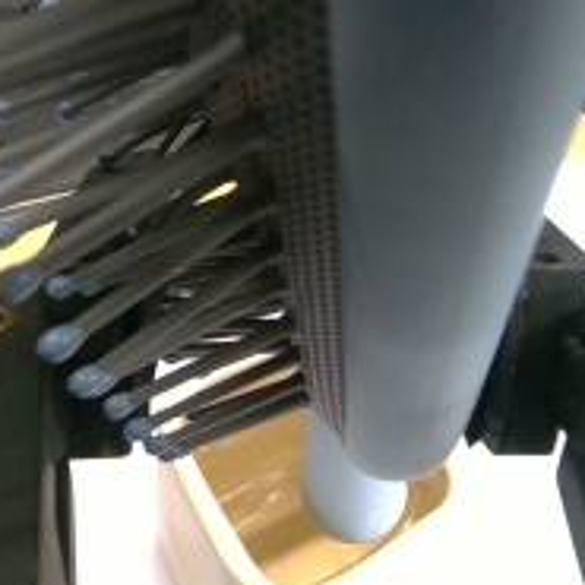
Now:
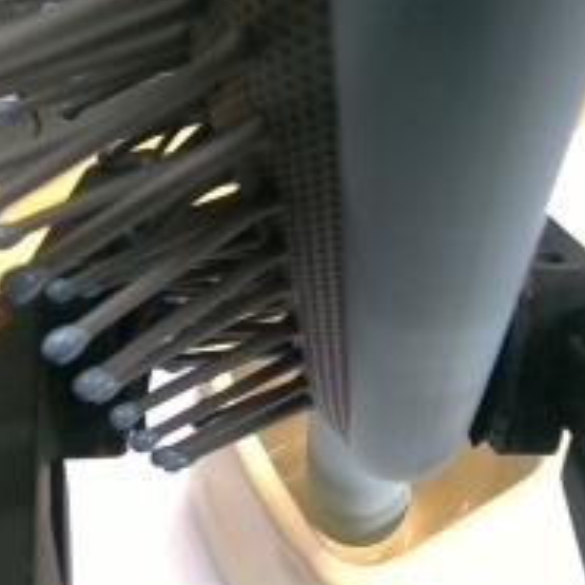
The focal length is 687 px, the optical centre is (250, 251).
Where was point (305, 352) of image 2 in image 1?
on the gripper
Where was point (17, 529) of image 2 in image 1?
on the gripper
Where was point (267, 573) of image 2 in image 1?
out of view
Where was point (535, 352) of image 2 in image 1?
on the gripper
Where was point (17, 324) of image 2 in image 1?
on the gripper
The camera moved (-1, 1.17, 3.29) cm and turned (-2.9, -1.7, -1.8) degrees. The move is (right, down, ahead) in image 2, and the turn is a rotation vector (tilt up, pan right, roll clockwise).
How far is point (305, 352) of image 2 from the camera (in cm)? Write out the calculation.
Match in image 1: it moves with the camera, so can't triangulate
Depth by eye: about 8.3 cm
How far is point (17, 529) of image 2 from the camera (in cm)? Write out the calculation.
Match in image 1: it moves with the camera, so can't triangulate
Depth by eye: about 5.3 cm
